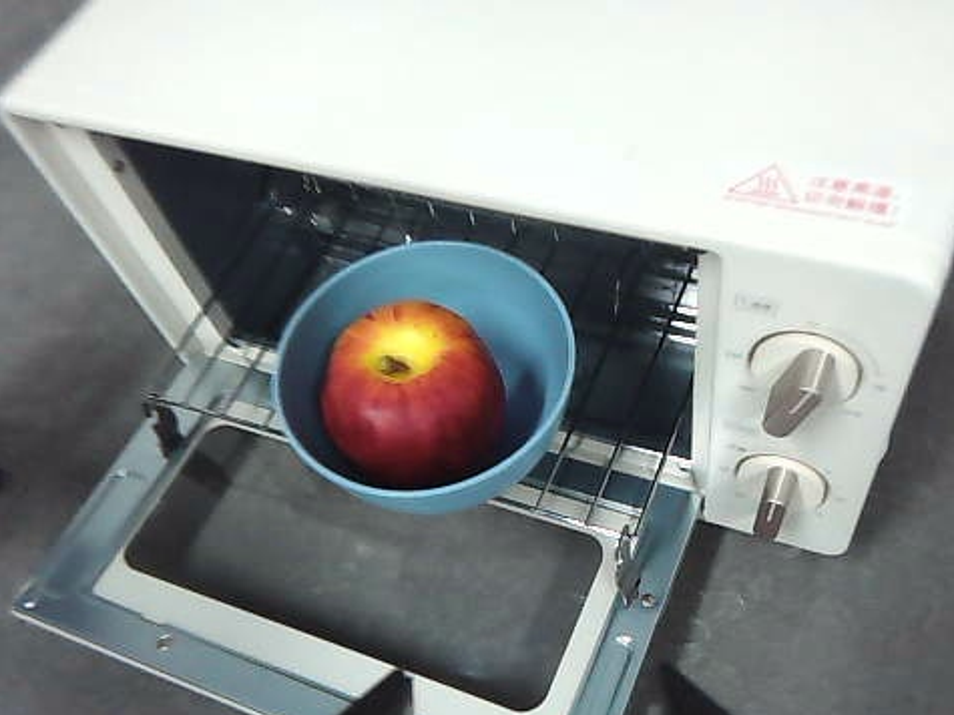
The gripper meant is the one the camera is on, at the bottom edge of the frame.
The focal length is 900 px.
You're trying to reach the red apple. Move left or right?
left

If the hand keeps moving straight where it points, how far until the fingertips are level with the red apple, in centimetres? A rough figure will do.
22 centimeters

